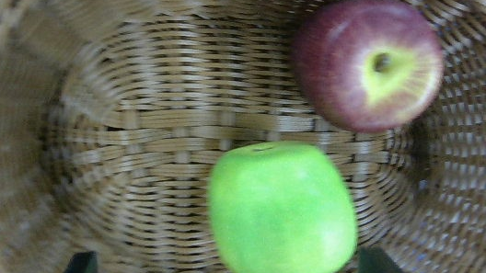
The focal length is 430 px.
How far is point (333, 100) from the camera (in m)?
0.235
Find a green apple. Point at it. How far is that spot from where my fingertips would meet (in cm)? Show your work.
Where the fingertips would meet: pixel (225, 261), depth ≈ 16.0 cm
Green apple: pixel (282, 210), depth ≈ 21.5 cm
Ahead = object depth - fingertip depth = 21.5 - 16.0 = 5.5 cm
Right of the fingertips ≈ 3.2 cm
Down from the fingertips ≈ -0.5 cm
Total distance = √(ahead² + right² + down²) = √(5.5² + 3.2² + (-0.5)²) = 6.4 cm
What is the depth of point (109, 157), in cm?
26.3
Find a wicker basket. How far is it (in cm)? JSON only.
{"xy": [127, 61], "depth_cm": 26.4}
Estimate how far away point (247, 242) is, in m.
0.219
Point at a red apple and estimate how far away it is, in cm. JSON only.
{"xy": [368, 53], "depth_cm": 22.6}
